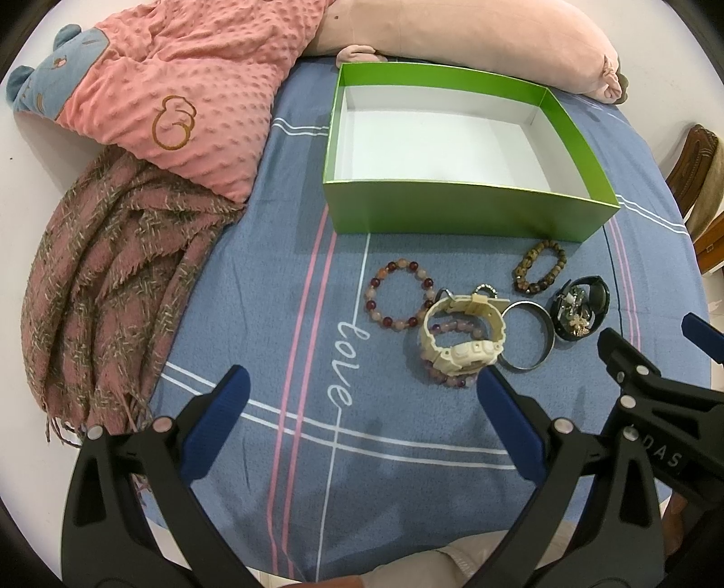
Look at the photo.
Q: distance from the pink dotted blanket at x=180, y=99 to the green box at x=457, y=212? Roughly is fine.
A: 28 cm
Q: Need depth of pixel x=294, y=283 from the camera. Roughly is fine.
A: 24 cm
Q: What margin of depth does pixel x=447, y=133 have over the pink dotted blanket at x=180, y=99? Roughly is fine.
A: 12 cm
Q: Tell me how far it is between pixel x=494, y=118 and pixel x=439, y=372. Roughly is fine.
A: 34 cm
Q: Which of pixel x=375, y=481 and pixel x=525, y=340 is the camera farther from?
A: Pixel x=525, y=340
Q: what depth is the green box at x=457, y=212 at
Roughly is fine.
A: 21 cm
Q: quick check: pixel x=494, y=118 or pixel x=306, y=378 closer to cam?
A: Pixel x=306, y=378
